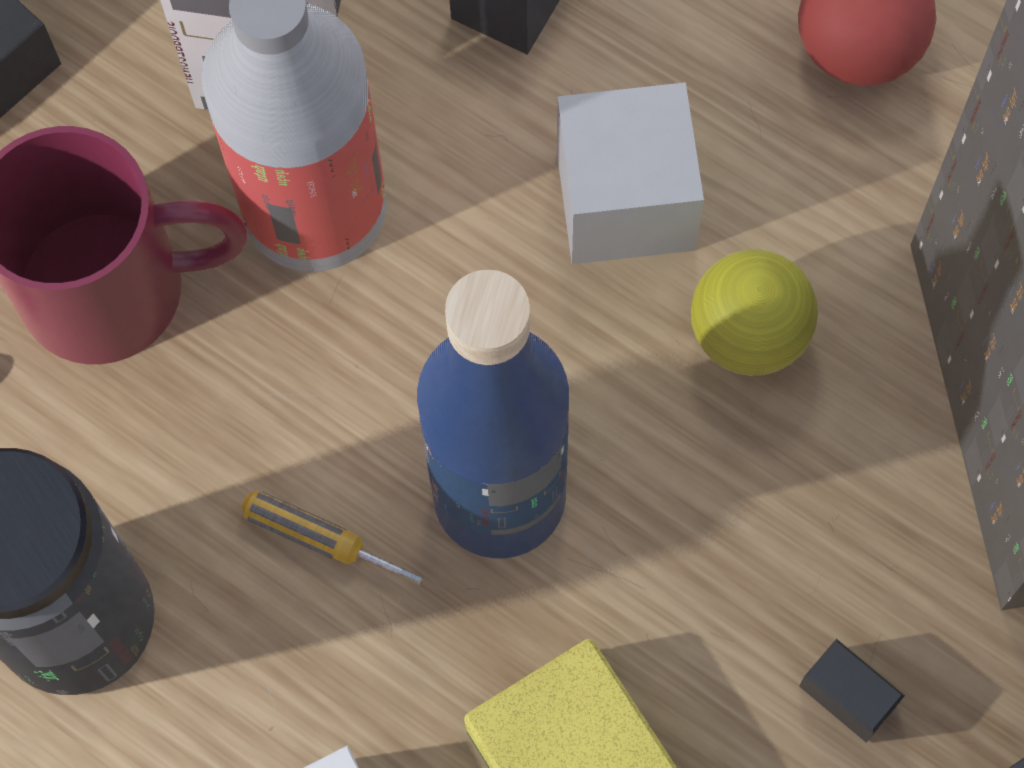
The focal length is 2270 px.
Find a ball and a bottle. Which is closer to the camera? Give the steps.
Ball: pixel (754, 312), depth ≈ 99.0 cm
Bottle: pixel (494, 421), depth ≈ 85.9 cm
Comparison: 85.9 < 99.0
Closer to the camera: bottle
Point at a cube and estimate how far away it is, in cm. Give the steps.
Location: (629, 173)
Endpoints: (620, 90), (639, 256)
Size in pixels = √((639 - 620)² + (256 - 90)²) = 167 px
Physical size ≈ 7.9 cm
Distance = focal length × physical size / size in pixels = 2270 × 7.9 / 167 = 107.4 cm
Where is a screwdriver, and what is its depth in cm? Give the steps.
Location: (313, 532)
Endpoints: (244, 501), (422, 581)
Size in pixels = √((422 - 244)² + (581 - 501)²) = 195 px
Physical size ≈ 8.7 cm
Distance = focal length × physical size / size in pixels = 2270 × 8.7 / 195 = 101.3 cm
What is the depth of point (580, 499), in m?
1.020
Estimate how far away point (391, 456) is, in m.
1.028
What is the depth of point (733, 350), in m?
0.999
